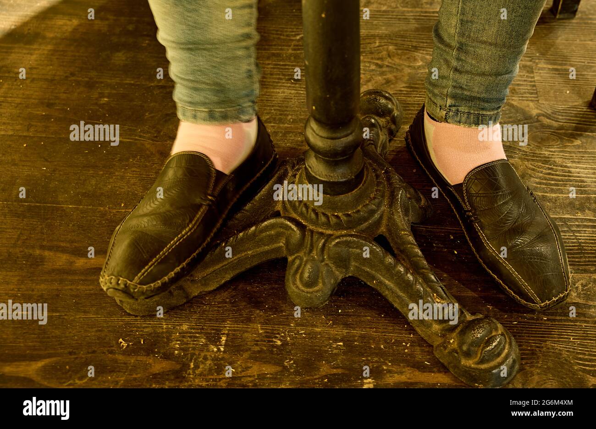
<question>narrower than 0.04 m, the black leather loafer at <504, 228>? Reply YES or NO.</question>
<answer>NO</answer>
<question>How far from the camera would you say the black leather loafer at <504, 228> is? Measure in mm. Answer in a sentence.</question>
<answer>The camera is separated from the black leather loafer at <504, 228> by 811 mm.</answer>
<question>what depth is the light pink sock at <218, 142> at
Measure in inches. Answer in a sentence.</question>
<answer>In this image, the depth of the light pink sock at <218, 142> is roughly 32.7 in.</answer>
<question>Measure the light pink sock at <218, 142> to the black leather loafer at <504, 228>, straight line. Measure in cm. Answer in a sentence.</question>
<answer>The direct distance between the light pink sock at <218, 142> and the black leather loafer at <504, 228> works out to 31.7 cm.</answer>
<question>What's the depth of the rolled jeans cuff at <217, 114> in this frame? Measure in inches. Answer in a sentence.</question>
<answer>The rolled jeans cuff at <217, 114> appears at a camera distance of 31.9 in.</answer>
